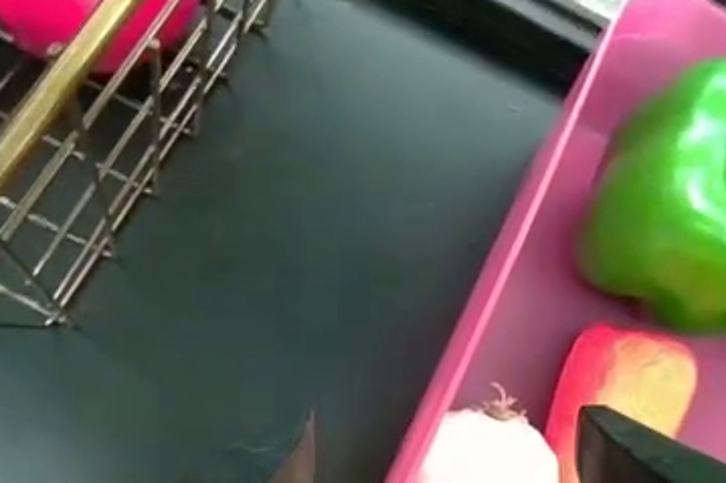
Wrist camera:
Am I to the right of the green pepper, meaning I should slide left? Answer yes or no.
No.
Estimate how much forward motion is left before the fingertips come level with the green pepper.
7.9 centimetres.
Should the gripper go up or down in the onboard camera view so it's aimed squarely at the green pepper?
Up.
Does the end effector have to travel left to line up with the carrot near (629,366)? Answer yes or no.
No.
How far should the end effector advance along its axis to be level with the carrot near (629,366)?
8.6 centimetres.
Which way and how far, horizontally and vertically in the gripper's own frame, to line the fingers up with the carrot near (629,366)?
Right by 5.9 centimetres / down by 2.4 centimetres.
